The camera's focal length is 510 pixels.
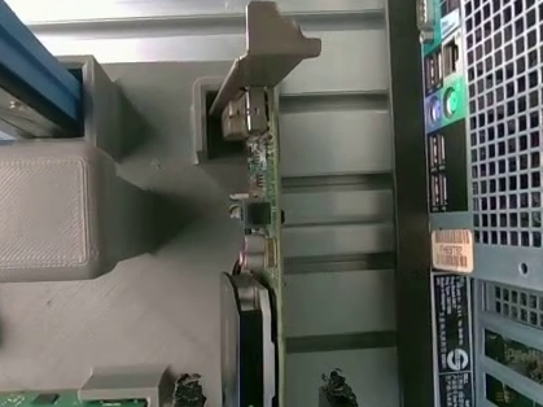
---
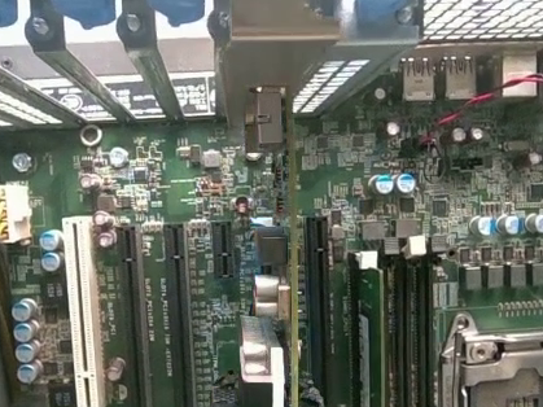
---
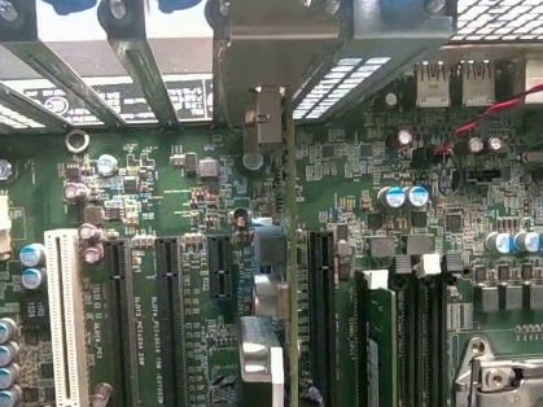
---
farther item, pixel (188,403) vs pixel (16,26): pixel (188,403)
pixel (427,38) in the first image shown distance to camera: 23.2 cm
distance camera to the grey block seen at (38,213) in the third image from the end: 10.2 cm
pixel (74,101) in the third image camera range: 15.2 cm
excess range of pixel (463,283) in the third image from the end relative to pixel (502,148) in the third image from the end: 5.6 cm
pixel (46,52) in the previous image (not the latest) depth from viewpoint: 11.5 cm
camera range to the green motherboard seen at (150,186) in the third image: 20.4 cm
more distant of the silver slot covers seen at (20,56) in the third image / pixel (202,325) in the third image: pixel (202,325) in the third image
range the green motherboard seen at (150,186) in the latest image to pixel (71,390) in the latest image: 8.6 cm
